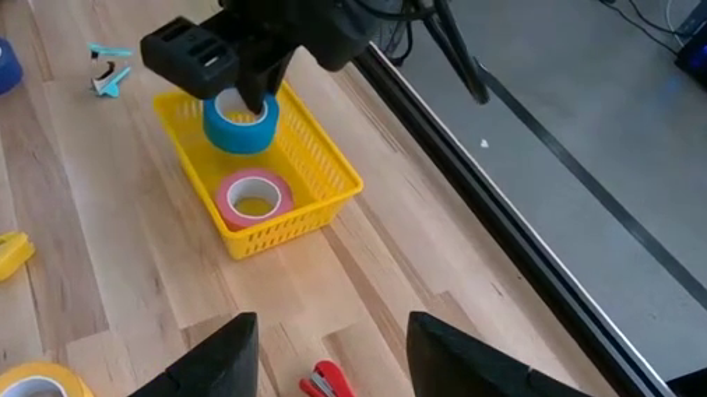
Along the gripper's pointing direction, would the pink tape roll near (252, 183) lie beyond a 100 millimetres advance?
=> yes
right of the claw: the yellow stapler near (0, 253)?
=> no
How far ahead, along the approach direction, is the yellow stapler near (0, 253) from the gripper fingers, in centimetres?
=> around 19.8 centimetres
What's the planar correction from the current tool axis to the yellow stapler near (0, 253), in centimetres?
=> left by 21.7 centimetres, down by 5.6 centimetres
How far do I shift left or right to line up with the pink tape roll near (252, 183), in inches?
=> left by 1.8 inches
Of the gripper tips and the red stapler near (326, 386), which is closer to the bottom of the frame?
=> the red stapler near (326, 386)
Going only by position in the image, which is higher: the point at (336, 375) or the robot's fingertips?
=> the robot's fingertips
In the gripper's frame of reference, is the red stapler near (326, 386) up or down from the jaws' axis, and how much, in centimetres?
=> down by 13.1 centimetres
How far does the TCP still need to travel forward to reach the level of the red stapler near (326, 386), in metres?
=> around 0.152 metres
